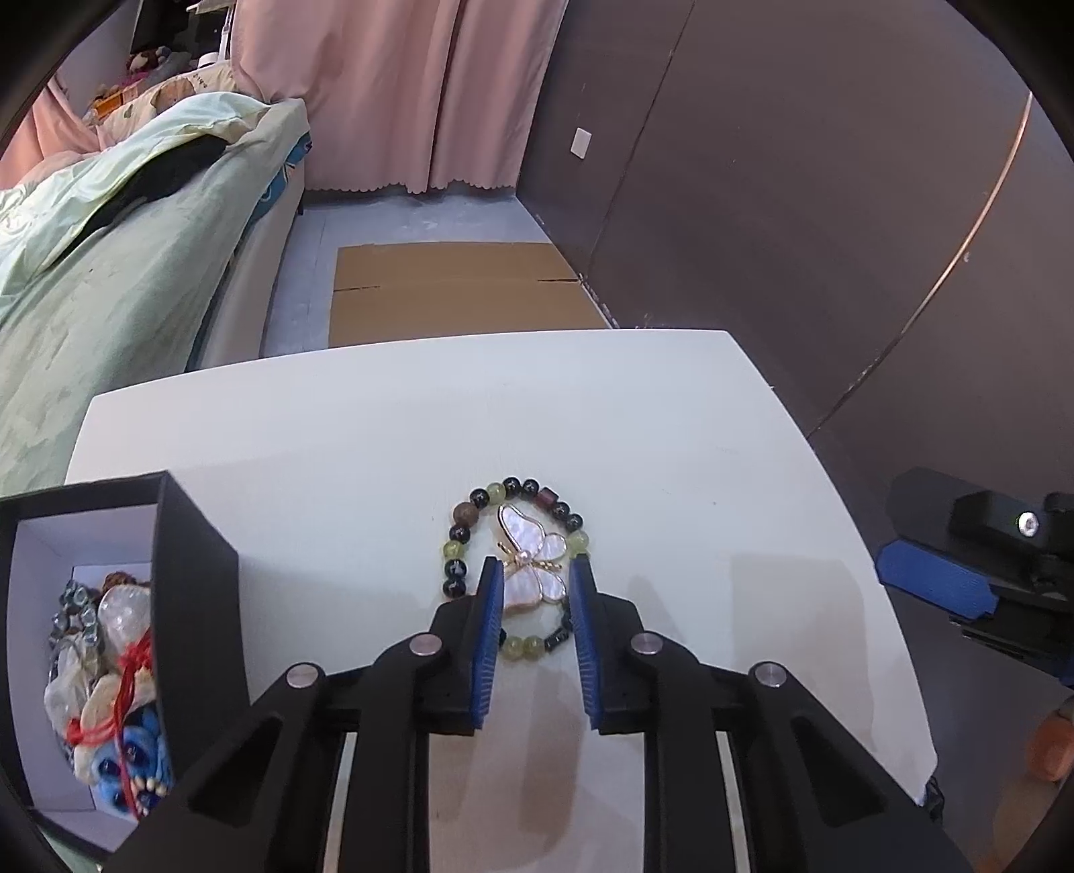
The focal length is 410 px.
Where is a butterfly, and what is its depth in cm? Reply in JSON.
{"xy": [531, 550], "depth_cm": 15.6}
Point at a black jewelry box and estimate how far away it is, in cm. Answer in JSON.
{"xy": [203, 589], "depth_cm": 8.9}
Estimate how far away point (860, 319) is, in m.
0.432
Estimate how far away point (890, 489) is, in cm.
42.7
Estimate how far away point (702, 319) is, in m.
0.739
